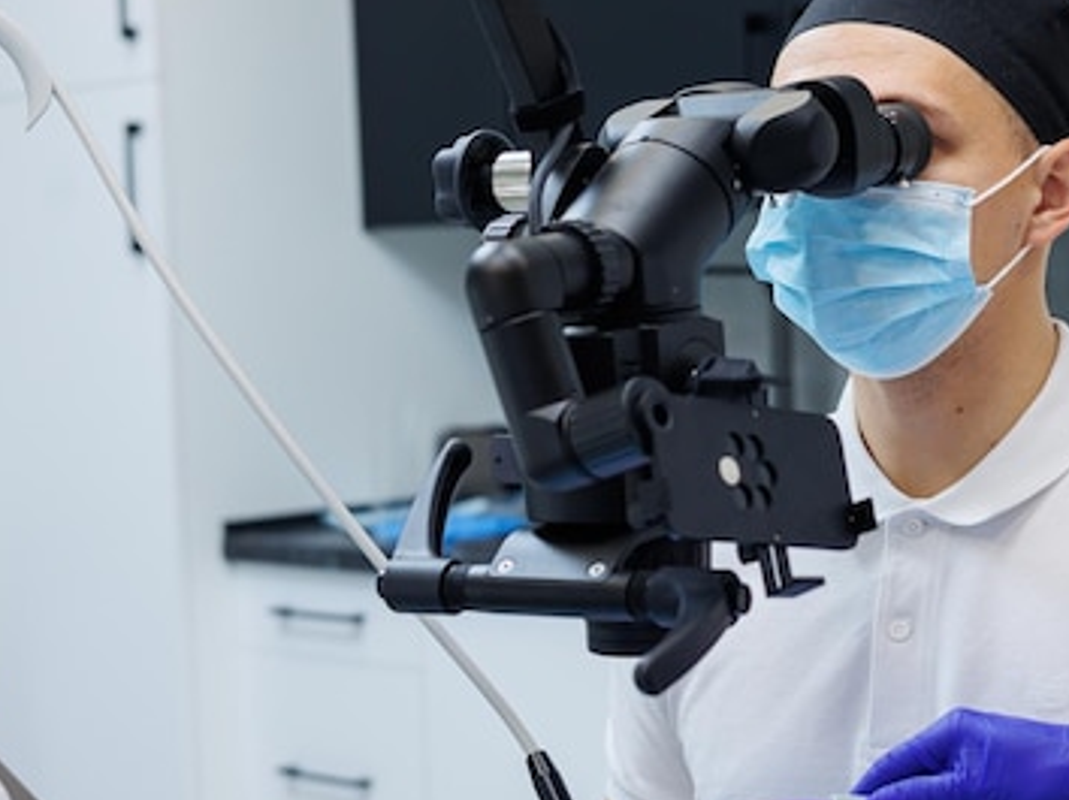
Question: I'm wondering how far the blue surgical mask @ <877, 270> is from the blue latex glove @ <1022, 777>.
Answer: 0.31 metres

